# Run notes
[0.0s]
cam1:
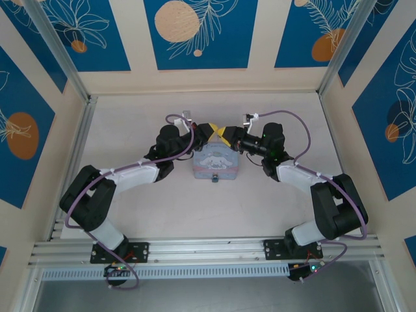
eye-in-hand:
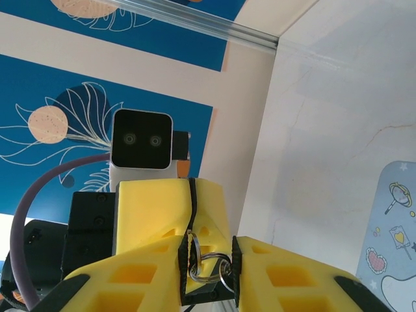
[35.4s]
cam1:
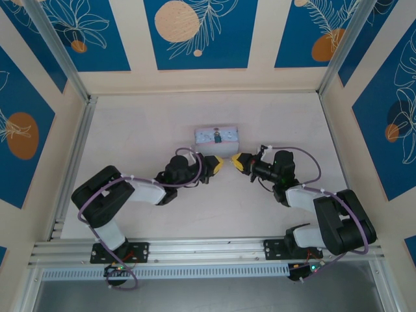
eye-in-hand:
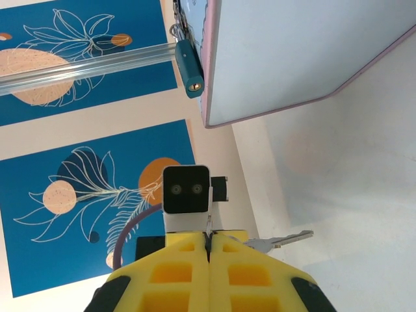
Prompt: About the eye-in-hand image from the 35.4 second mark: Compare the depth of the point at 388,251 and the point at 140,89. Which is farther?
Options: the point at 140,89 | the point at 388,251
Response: the point at 140,89

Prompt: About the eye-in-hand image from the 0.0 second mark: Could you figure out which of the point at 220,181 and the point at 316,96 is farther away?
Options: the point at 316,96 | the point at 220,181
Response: the point at 220,181

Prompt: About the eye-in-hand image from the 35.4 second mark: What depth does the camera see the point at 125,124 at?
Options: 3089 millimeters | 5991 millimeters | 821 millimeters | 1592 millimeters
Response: 821 millimeters

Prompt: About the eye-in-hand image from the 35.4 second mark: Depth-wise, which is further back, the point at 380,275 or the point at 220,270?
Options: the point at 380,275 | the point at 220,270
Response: the point at 380,275

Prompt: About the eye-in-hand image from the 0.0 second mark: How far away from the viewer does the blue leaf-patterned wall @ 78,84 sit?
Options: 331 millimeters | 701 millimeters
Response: 701 millimeters

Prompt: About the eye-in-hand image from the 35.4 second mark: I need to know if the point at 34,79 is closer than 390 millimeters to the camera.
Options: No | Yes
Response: No

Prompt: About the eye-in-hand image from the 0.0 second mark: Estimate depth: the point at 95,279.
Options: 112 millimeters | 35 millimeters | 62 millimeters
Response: 62 millimeters

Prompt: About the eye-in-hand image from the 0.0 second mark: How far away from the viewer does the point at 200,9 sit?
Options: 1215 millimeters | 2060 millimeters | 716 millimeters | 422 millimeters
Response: 716 millimeters

